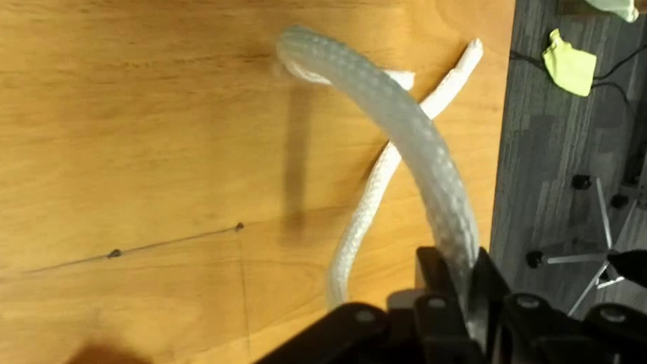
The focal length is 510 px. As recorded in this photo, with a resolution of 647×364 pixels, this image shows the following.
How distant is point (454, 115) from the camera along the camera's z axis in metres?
0.38

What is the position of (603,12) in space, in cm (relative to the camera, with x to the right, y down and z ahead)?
(95.9, -58.1, 171.7)

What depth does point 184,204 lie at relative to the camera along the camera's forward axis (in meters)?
0.28

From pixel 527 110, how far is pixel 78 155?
178.2 centimetres

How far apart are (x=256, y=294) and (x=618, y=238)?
8.349ft

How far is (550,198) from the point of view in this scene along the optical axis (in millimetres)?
2008

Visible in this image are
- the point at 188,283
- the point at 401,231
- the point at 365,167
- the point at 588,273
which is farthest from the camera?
the point at 588,273

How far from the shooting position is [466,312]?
0.496 feet

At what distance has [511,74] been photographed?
5.596ft

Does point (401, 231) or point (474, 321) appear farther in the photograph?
point (401, 231)

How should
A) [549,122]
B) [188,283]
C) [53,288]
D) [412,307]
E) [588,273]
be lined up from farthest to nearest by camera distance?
1. [588,273]
2. [549,122]
3. [188,283]
4. [53,288]
5. [412,307]

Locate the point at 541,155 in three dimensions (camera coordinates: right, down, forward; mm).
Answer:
(836, -102, 1912)

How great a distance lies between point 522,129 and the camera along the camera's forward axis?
1.81m

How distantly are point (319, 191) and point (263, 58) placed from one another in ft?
0.30

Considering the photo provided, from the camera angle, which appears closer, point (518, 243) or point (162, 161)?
point (162, 161)

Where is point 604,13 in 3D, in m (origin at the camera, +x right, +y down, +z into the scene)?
(0.993, -0.594, 1.768)

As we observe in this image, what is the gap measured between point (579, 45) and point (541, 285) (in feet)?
3.27

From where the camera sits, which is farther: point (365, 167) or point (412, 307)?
point (365, 167)

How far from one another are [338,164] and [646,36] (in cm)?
228.3

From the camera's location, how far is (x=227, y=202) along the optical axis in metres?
0.30

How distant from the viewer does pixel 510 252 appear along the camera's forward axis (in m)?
1.96

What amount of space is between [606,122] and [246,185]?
219.8cm

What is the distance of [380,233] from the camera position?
367mm
